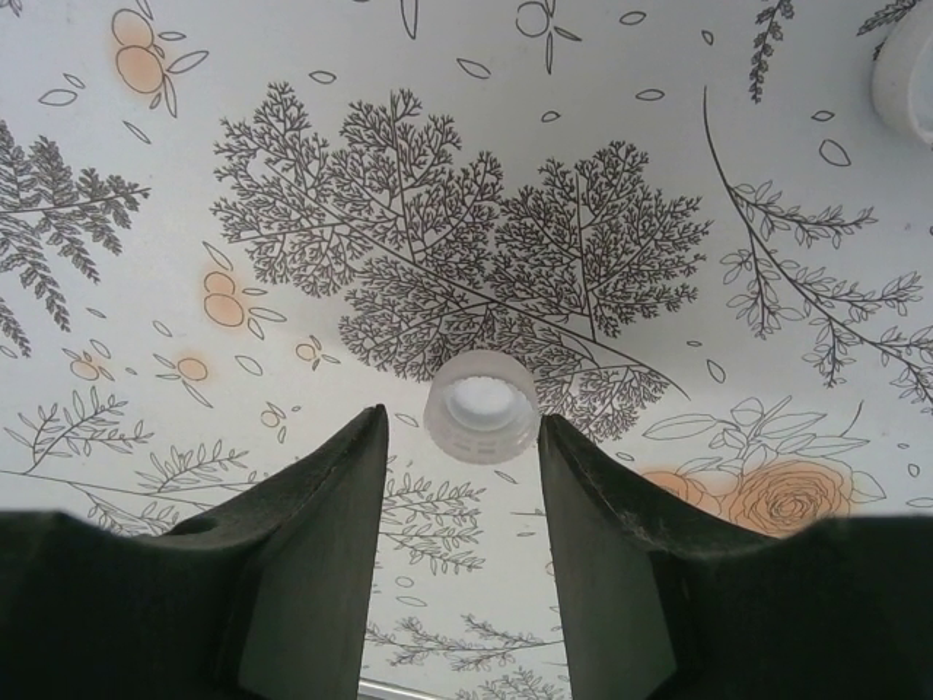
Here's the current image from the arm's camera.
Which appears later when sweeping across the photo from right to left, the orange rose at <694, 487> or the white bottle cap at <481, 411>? the white bottle cap
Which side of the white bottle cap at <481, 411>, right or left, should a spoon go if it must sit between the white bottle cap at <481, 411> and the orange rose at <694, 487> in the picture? right
